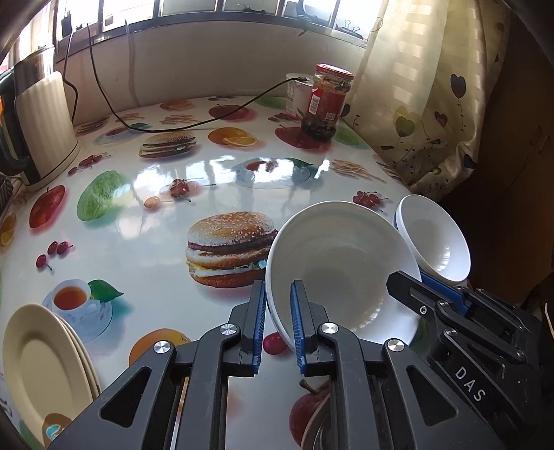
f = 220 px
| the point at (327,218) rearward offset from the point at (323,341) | 75 mm |
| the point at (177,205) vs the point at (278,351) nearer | the point at (278,351) |
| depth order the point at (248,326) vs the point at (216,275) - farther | the point at (216,275) |
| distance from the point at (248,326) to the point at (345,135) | 425 mm |
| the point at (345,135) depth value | 404 mm |
